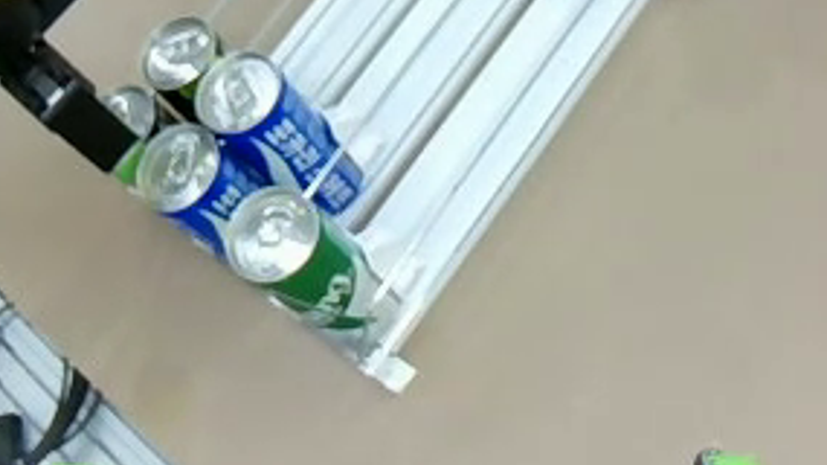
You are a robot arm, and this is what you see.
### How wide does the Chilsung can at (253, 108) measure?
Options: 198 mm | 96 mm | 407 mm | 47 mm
47 mm

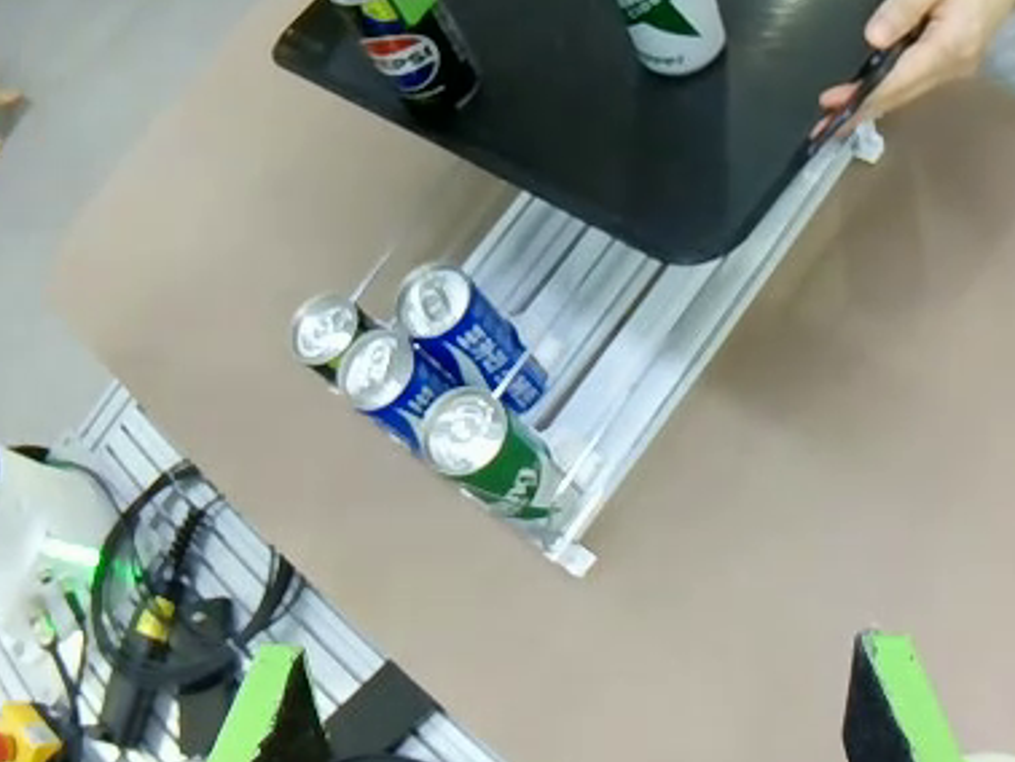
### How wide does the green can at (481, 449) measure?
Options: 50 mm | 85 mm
50 mm

